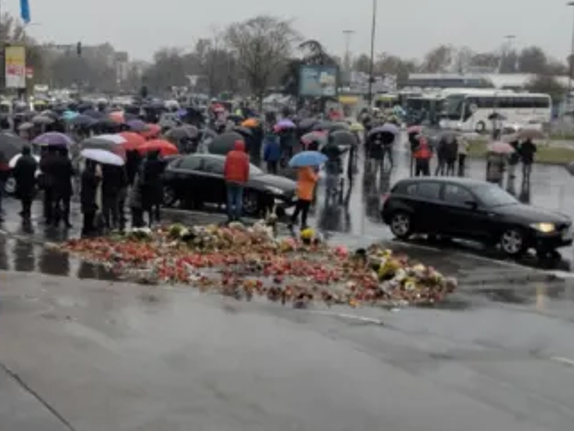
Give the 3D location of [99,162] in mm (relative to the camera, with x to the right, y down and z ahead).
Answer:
(-3713, -1046, 18099)

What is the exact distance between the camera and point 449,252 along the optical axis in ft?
60.5

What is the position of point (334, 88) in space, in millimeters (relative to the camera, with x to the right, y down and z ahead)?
(3683, -9892, 72854)

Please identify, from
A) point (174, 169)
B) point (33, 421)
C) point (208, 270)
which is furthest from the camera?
point (174, 169)

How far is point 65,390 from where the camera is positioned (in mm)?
8319

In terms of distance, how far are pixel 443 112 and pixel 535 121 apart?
661 centimetres

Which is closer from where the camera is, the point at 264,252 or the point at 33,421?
the point at 33,421

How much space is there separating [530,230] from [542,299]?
3434 mm

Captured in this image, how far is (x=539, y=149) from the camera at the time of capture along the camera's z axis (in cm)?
4627

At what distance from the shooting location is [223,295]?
1317cm

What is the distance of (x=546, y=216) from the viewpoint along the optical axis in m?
18.0

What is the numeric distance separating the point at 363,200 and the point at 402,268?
12.4 m

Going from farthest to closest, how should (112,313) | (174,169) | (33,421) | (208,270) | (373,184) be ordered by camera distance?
(373,184), (174,169), (208,270), (112,313), (33,421)

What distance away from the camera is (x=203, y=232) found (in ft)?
53.3

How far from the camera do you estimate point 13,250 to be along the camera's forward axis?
1609 cm

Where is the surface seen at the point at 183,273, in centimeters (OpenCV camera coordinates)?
(-158, 90, 1420)

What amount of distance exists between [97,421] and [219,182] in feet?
50.2

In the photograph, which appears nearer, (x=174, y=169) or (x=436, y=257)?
(x=436, y=257)

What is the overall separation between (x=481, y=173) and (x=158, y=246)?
2305 cm

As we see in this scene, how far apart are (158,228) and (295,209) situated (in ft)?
14.4

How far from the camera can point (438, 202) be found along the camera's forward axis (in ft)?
62.4

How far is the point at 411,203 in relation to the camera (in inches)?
763

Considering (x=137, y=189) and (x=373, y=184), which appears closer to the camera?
(x=137, y=189)
